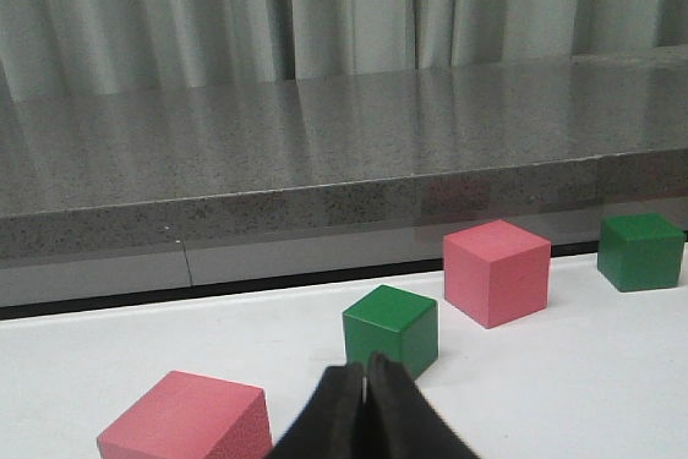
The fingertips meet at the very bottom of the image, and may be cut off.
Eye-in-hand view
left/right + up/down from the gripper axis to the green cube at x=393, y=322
The in-plane displacement from the gripper axis to the green cube at x=393, y=322 amounts to 2.4 cm to the right and 10.3 cm down.
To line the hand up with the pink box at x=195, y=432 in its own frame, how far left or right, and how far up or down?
To line the gripper up with the pink box at x=195, y=432 in its own frame, it should move 8.0 cm to the left and 11.0 cm down.
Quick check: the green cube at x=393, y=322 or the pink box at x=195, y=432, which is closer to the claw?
Relative to the fingertips, the closer of the green cube at x=393, y=322 and the pink box at x=195, y=432 is the pink box.
